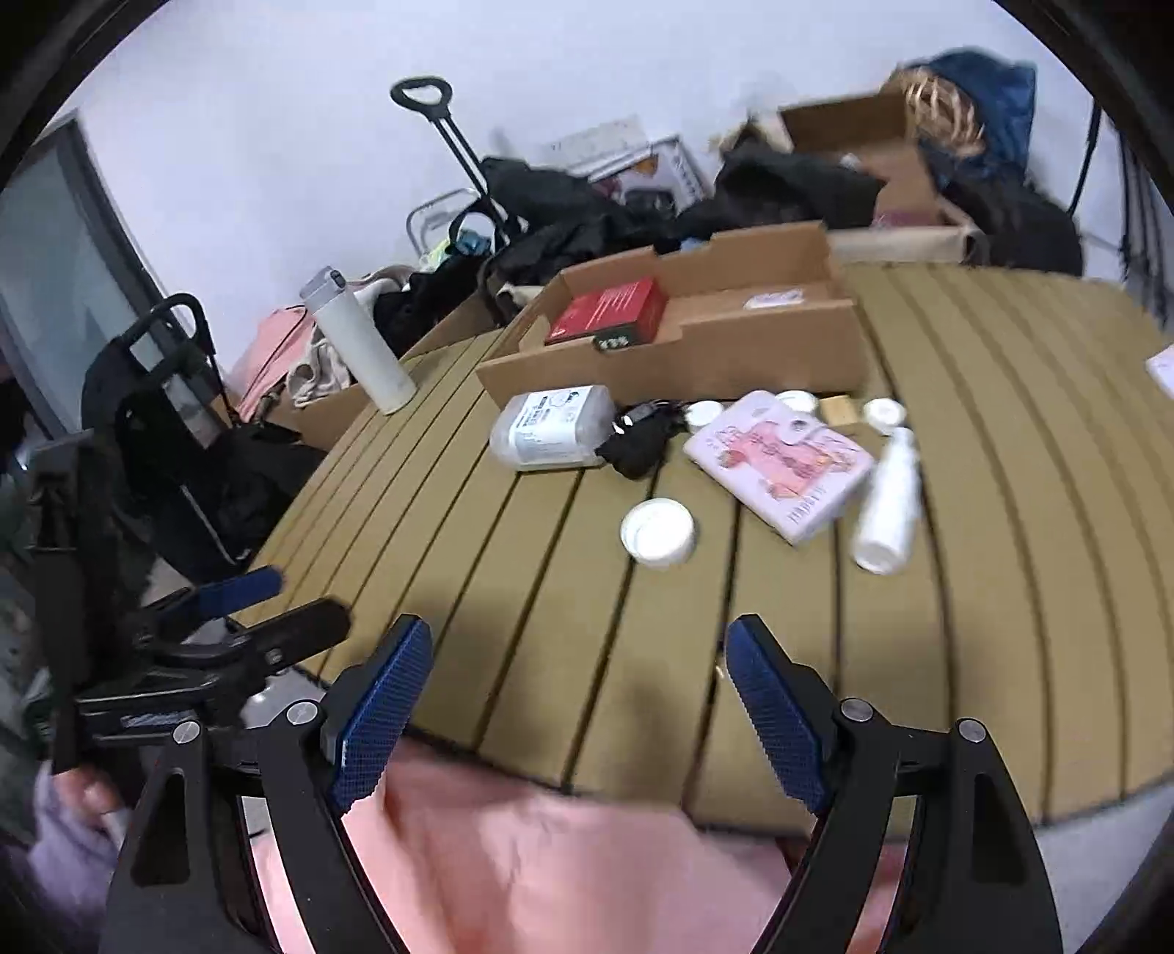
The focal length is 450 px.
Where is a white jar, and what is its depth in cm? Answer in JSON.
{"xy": [658, 531], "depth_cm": 24.5}
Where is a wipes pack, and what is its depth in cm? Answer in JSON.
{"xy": [555, 425], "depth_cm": 30.8}
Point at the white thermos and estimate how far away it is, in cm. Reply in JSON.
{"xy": [360, 344], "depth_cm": 50.8}
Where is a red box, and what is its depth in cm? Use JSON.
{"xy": [608, 312], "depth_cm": 41.0}
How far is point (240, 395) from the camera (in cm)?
120.2
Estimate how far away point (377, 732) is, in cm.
7.8
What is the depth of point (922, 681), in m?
0.14
